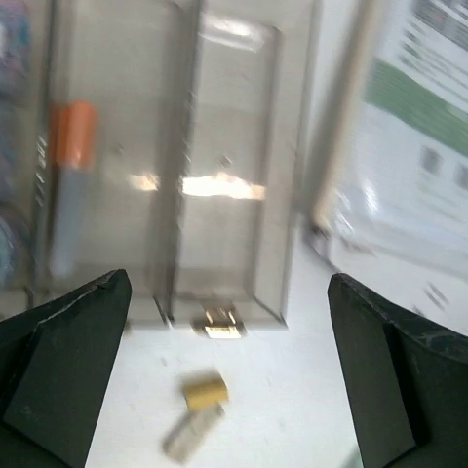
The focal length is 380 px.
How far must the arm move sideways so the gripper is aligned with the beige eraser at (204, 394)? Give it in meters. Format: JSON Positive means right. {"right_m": -0.024}
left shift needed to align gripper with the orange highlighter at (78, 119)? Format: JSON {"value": true}
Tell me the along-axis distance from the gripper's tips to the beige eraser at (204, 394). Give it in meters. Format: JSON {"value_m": 0.013}
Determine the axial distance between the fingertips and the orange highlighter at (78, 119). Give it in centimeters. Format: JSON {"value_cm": 13.9}
